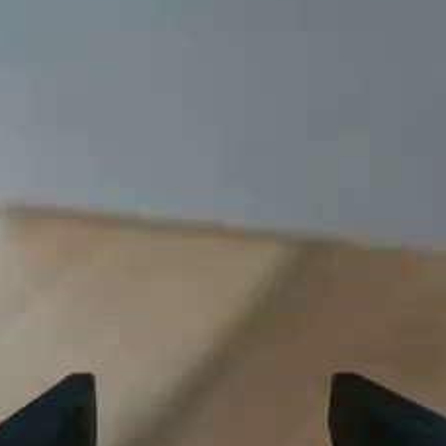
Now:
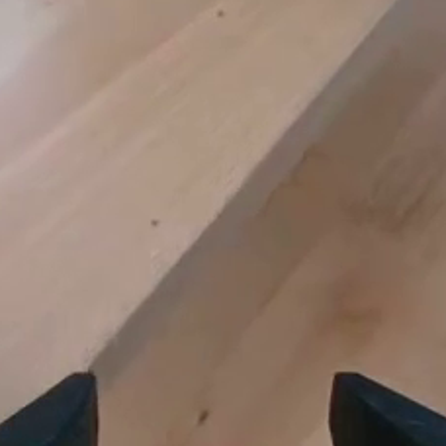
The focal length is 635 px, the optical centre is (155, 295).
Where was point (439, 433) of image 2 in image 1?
on the gripper
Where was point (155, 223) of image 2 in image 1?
out of view
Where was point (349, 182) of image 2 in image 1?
[365, 310]
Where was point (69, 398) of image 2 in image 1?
on the gripper
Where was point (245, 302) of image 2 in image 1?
out of view
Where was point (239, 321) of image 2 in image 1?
out of view
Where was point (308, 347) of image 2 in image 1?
out of view
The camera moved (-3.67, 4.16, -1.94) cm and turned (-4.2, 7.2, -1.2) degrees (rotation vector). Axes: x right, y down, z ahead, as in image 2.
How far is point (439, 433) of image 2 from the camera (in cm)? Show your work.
Match in image 1: it moves with the camera, so can't triangulate
Depth ≈ 7.9 cm
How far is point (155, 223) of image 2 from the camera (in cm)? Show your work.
Match in image 1: out of view, so can't triangulate
Depth ≈ 13.6 cm
